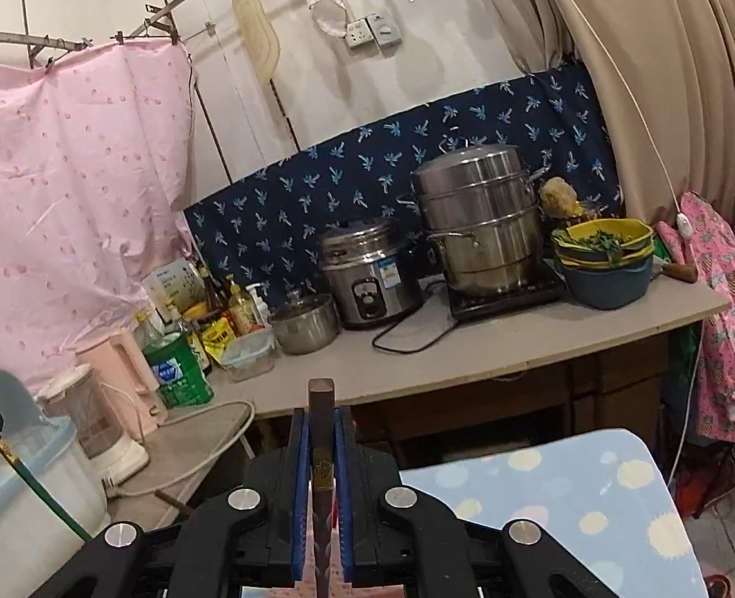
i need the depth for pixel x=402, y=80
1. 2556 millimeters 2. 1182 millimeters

2.

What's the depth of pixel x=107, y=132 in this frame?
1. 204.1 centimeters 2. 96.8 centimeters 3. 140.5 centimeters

2.

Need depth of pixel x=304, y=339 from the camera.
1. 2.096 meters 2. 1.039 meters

2.

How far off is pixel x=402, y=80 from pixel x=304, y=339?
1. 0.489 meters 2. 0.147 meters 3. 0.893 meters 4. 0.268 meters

3.

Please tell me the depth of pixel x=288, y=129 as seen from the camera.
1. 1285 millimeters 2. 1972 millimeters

1.

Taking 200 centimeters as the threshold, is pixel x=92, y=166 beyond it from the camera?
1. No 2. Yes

1.

